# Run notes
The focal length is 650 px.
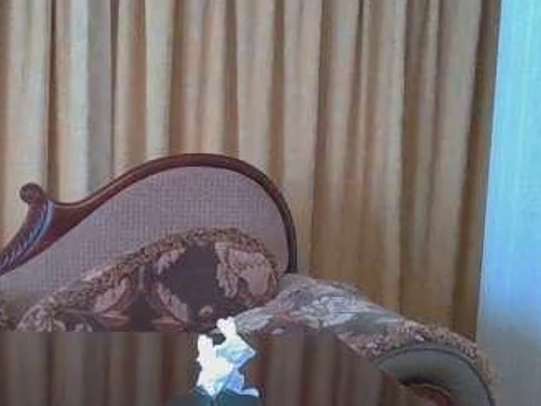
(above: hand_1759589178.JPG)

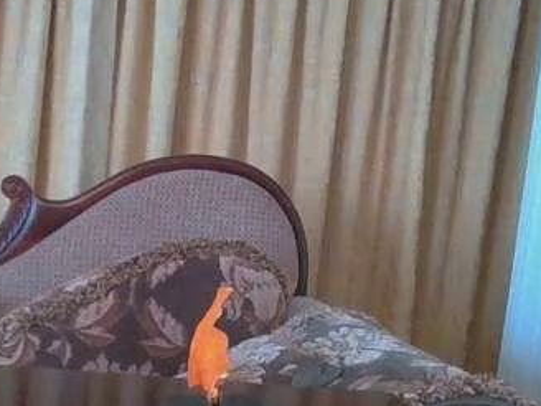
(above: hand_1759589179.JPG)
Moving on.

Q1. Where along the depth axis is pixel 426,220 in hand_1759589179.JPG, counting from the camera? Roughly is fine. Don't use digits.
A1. two hundred fifty-one centimetres

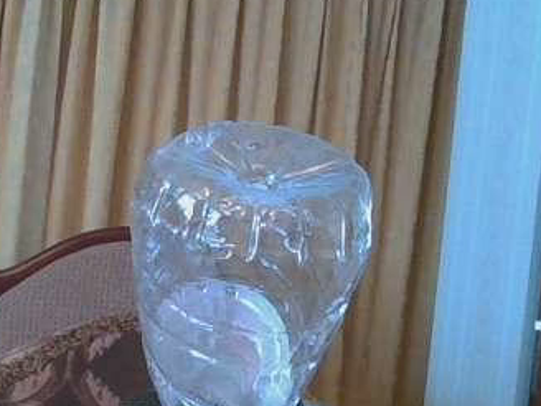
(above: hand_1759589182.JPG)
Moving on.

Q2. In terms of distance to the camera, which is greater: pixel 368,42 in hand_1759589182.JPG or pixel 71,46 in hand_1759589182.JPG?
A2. pixel 368,42 in hand_1759589182.JPG

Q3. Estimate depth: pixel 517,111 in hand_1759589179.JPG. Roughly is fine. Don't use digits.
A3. two hundred sixty-one centimetres

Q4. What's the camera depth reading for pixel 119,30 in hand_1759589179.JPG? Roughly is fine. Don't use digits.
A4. two hundred twenty-three centimetres

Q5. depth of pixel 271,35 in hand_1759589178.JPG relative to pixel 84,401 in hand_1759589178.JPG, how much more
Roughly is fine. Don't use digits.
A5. two hundred five centimetres

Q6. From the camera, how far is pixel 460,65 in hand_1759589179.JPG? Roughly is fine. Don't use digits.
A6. two hundred fifty-eight centimetres

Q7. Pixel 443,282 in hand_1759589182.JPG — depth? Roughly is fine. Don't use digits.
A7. two hundred twenty-one centimetres

